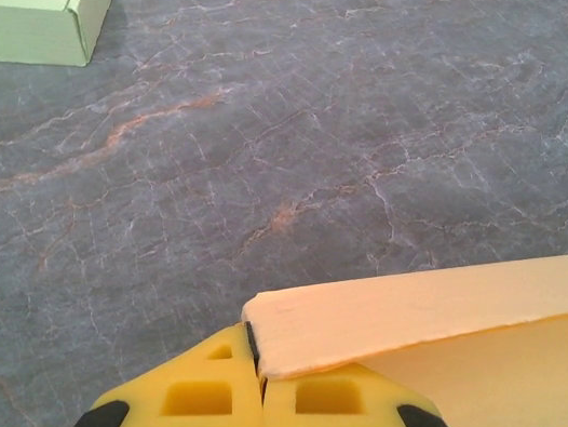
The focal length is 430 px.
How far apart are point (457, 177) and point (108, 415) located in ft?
0.830

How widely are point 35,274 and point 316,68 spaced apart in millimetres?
224

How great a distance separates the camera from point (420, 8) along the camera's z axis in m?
0.364

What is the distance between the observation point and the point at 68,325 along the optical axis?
0.191m

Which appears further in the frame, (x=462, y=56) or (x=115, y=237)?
(x=462, y=56)

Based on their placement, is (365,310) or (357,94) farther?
(357,94)

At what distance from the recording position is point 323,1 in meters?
0.352

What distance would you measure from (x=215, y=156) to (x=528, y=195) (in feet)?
0.634

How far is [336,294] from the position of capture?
0.301 ft

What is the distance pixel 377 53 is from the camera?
1.064ft

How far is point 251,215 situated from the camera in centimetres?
23.5

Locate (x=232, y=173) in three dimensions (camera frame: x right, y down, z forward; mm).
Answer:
(-30, -24, 248)

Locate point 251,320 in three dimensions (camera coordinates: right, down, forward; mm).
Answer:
(-7, 21, 84)

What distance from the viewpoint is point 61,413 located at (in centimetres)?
17.3

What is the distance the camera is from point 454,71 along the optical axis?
1.061 feet

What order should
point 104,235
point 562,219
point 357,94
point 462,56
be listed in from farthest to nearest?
point 462,56
point 357,94
point 562,219
point 104,235

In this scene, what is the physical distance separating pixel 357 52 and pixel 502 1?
168 mm

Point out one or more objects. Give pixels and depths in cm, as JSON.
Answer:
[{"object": "paper box", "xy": [435, 308], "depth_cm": 9.1}]
